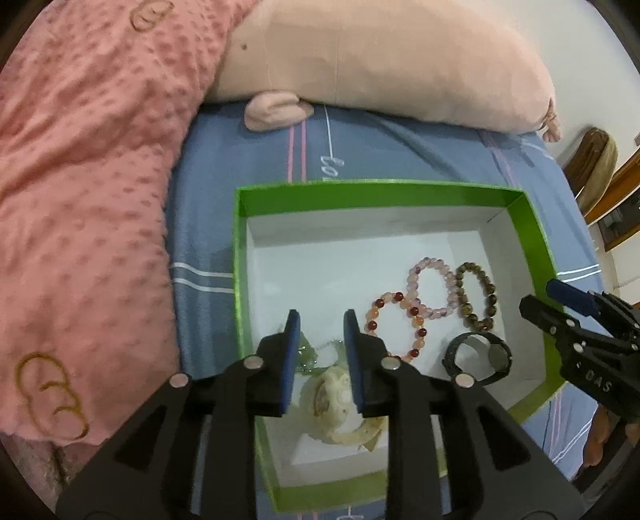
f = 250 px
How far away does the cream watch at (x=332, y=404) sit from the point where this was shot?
0.133 metres
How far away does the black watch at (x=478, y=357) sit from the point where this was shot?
0.191 metres
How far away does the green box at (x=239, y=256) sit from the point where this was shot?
0.134 metres
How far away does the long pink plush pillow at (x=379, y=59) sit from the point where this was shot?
0.211 metres
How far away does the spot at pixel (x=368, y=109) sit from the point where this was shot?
0.281 metres
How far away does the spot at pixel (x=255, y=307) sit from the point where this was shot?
0.185 metres
